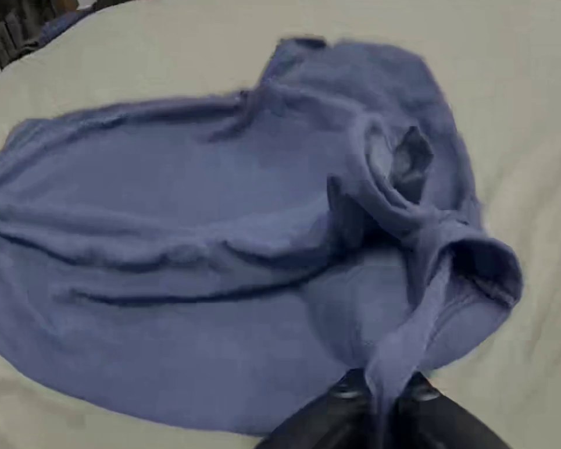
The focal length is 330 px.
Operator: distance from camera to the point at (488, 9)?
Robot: 435 millimeters
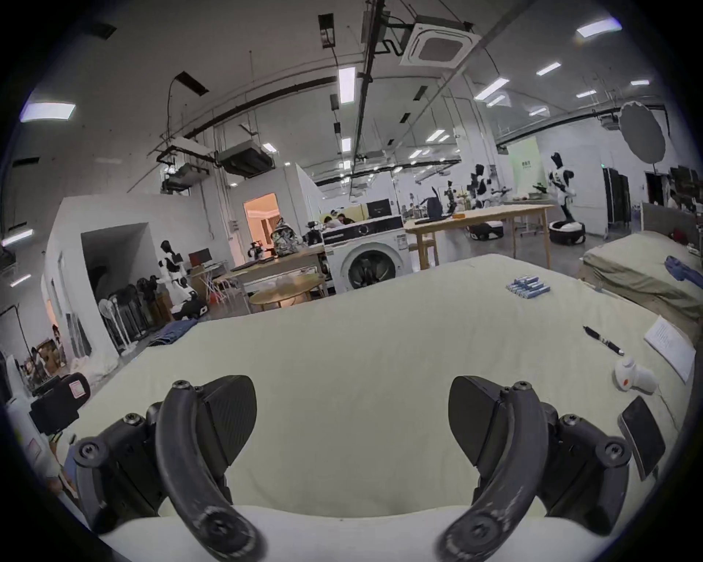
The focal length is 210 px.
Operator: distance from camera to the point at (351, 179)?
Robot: 7723 millimeters
